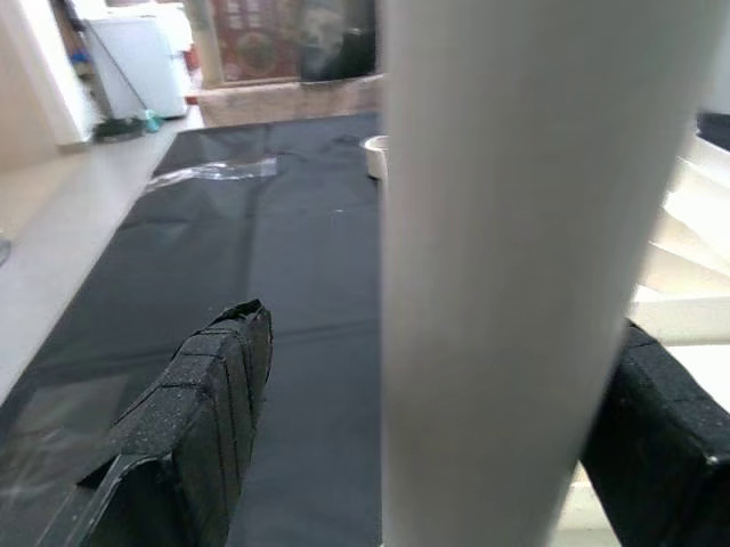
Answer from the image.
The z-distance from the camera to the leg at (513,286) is 6 cm.
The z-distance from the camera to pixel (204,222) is 45 cm.
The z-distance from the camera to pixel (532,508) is 8 cm.
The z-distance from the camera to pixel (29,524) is 20 cm.
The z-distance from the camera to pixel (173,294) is 35 cm.
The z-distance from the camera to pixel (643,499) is 7 cm.
